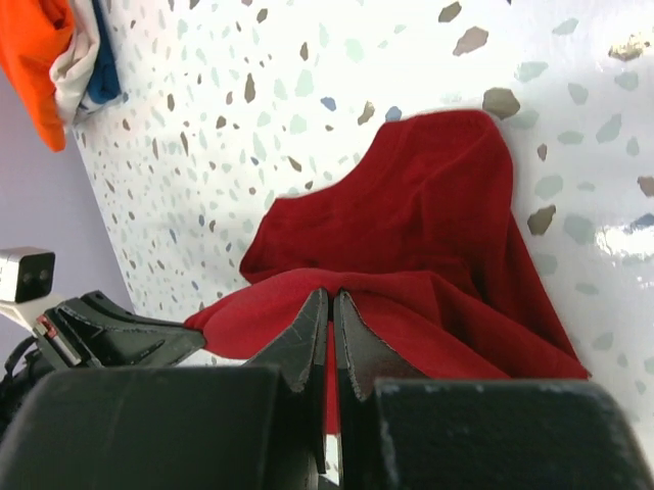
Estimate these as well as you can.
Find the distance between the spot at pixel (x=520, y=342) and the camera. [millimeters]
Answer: Around 236 mm.
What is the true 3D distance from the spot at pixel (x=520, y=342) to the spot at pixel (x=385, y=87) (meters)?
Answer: Around 0.181 m.
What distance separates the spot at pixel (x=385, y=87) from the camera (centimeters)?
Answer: Around 26.4 cm.
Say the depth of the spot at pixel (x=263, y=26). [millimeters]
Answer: Around 315 mm.
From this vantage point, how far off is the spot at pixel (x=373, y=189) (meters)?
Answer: Around 0.295 m.
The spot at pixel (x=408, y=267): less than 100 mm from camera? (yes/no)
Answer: No.
